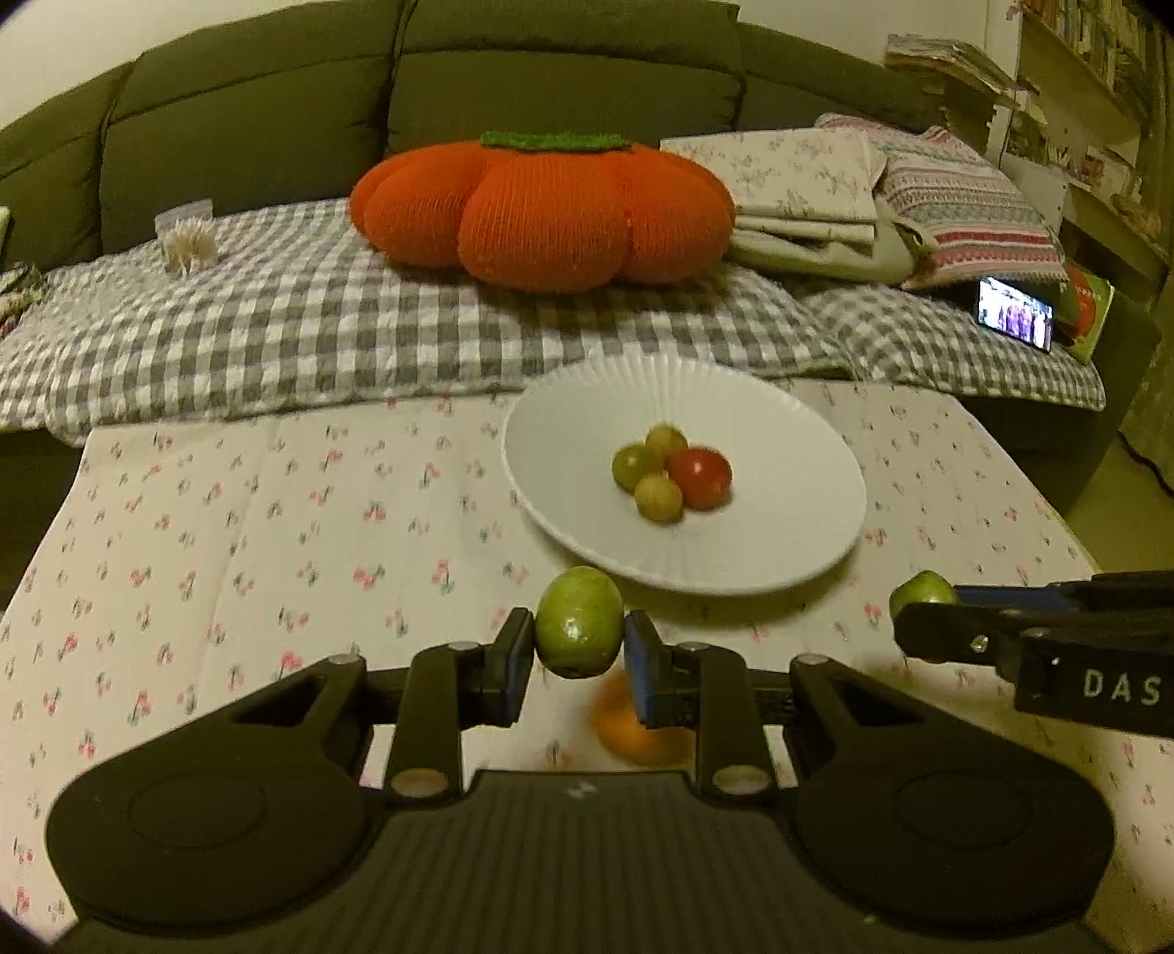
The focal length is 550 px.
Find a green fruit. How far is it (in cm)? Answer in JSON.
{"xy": [580, 632], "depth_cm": 14.4}
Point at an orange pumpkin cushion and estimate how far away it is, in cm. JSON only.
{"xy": [544, 213], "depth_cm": 35.5}
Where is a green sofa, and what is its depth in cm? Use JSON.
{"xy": [294, 111], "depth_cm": 62.9}
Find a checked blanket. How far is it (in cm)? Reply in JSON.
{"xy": [294, 323], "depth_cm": 36.6}
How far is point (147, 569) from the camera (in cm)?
24.8
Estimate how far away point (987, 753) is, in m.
0.054
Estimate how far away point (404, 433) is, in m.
0.360
